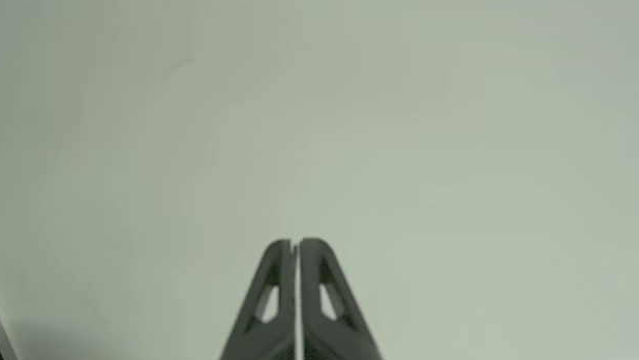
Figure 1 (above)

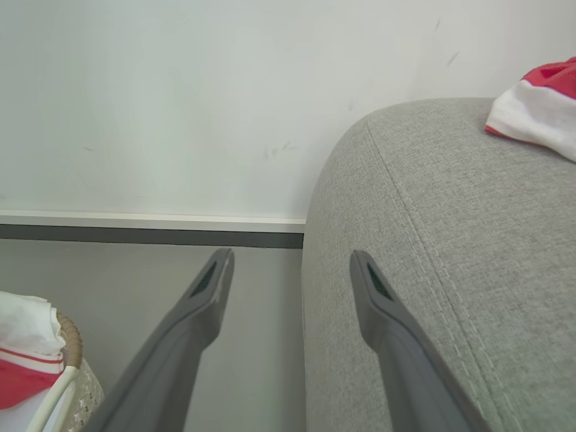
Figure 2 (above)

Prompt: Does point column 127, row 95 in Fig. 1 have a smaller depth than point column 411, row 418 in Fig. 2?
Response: no

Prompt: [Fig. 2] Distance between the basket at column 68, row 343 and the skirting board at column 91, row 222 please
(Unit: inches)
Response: 13.0

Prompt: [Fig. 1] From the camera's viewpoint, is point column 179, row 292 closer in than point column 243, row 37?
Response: no

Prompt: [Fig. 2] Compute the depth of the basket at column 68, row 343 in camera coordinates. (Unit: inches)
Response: 10.6

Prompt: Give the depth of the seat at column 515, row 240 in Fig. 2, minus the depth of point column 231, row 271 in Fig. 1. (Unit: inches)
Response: -21.9

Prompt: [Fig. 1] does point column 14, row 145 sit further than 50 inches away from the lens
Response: no

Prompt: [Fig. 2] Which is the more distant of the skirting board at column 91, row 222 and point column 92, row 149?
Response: skirting board at column 91, row 222

